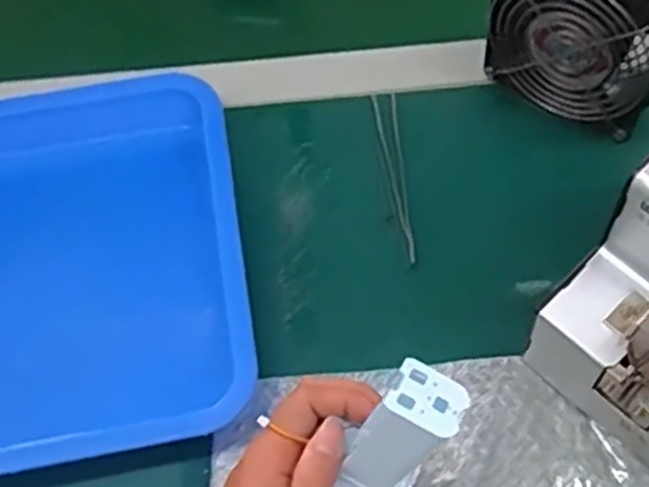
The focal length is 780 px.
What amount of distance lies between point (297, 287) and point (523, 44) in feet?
0.72

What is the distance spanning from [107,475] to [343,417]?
0.526 feet

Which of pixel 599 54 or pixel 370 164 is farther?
pixel 370 164

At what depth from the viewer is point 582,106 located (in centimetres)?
53.3

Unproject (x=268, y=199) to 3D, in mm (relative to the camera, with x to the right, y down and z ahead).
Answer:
(-37, -29, 543)

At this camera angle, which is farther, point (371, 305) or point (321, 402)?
point (371, 305)

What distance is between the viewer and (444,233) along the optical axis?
1.696 feet

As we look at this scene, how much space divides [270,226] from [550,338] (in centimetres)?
19.9

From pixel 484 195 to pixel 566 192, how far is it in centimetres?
5.5

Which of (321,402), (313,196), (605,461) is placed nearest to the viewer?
(321,402)

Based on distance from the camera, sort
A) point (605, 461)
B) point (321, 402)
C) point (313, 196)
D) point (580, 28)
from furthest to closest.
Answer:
1. point (313, 196)
2. point (580, 28)
3. point (605, 461)
4. point (321, 402)

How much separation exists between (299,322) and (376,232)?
8.1 centimetres

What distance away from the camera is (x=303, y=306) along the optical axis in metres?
0.51

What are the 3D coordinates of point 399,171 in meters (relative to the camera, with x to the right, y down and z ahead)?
(0.053, -0.049, 0.545)

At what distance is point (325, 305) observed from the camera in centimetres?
50.8

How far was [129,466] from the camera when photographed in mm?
463

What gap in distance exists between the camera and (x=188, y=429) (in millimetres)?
442

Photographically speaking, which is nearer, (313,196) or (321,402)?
(321,402)

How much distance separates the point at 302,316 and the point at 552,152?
0.677 feet

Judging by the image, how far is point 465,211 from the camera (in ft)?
1.71

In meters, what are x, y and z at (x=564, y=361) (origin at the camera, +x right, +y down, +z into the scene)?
(0.147, 0.072, 0.458)

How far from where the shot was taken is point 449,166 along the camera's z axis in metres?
0.54

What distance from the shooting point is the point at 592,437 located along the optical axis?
44.2cm
